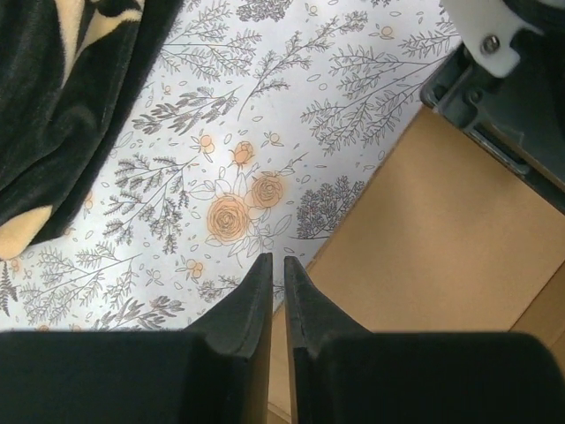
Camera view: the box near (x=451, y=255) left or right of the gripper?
Measured against the claw, the box near (x=451, y=255) lies right.
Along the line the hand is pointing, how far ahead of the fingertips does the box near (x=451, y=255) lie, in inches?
Depth-wise, along the approach, the box near (x=451, y=255) lies in front of the fingers by 2.2 inches.
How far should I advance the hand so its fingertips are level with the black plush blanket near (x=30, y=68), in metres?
For the fingertips to be even with the black plush blanket near (x=30, y=68), the arm must advance 0.204 metres.
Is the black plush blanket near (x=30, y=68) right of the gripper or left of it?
Relative to my fingers, the black plush blanket near (x=30, y=68) is on my left.
